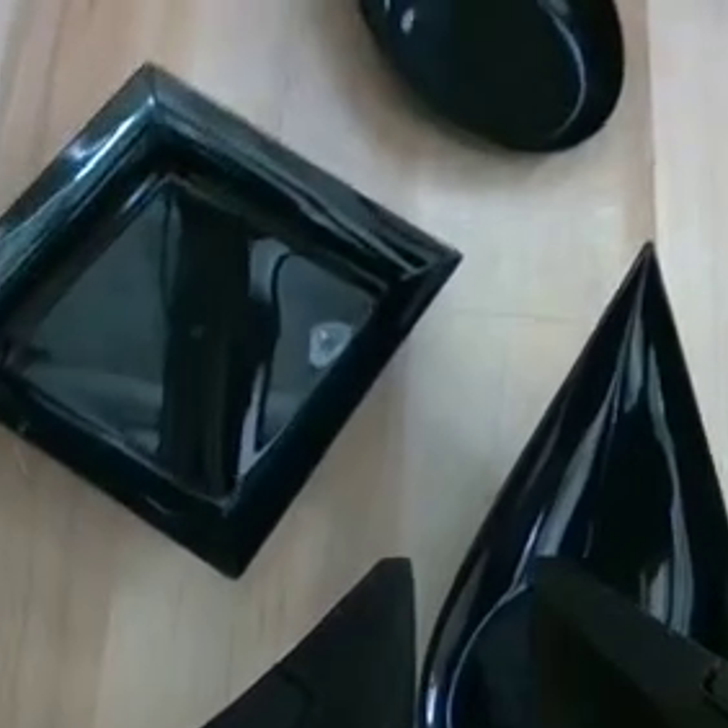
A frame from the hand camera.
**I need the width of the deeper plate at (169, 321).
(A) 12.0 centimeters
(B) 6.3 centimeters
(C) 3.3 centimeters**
(B) 6.3 centimeters

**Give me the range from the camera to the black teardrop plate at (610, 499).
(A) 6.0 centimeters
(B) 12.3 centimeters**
(B) 12.3 centimeters

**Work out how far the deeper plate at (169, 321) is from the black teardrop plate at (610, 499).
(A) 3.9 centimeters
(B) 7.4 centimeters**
(B) 7.4 centimeters

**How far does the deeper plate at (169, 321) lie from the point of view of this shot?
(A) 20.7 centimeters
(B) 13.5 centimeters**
(B) 13.5 centimeters

